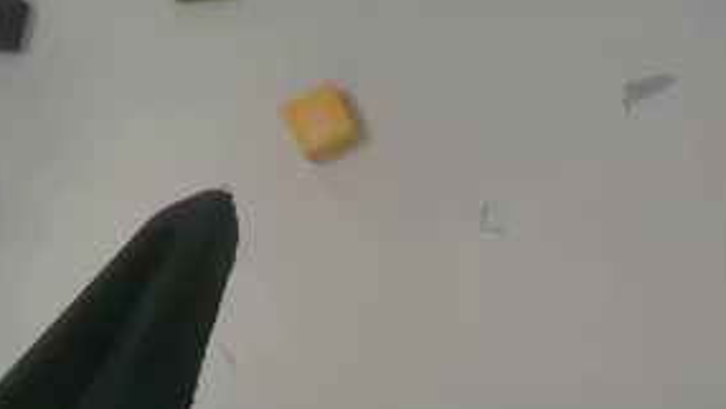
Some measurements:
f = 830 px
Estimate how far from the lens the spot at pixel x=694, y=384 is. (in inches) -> 14.7 inches
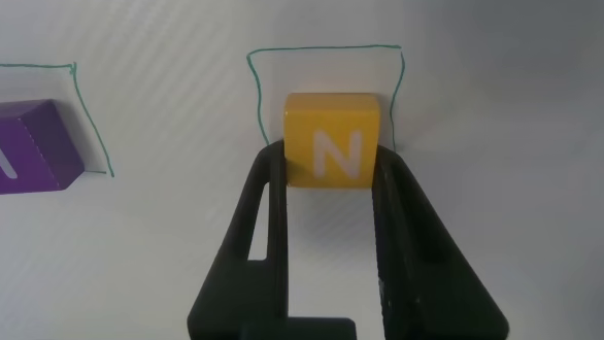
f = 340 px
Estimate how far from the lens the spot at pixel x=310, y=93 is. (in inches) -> 4.5 inches
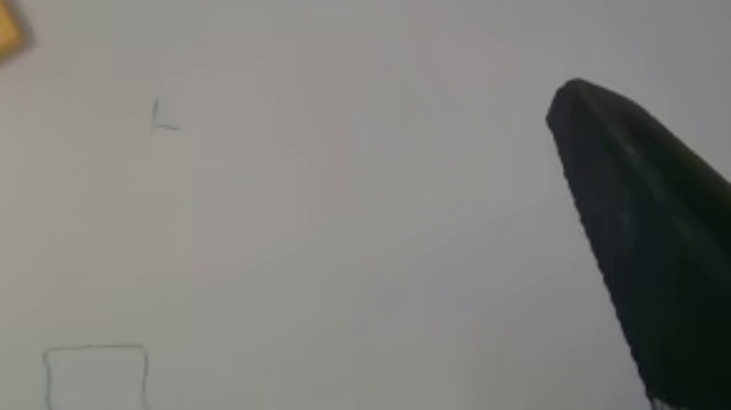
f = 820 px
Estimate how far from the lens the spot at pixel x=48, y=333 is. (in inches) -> 14.9 inches
